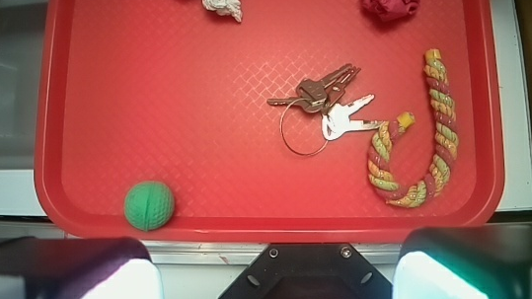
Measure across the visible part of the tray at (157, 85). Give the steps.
Actual size ≈ 39.8 cm
Edge pixels: (41, 77), (495, 77)
Apparent size = 495 - 41 = 454 px
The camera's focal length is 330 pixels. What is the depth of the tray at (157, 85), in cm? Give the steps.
Depth = focal length * actual size / apparent size = 330 * 39.8 / 454 = 28.9 cm
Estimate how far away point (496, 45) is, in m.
0.293
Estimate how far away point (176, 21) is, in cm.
29.5
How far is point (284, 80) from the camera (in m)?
0.286
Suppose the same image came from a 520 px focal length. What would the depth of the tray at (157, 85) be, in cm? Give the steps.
Depth = focal length * actual size / apparent size = 520 * 39.8 / 454 = 45.6 cm
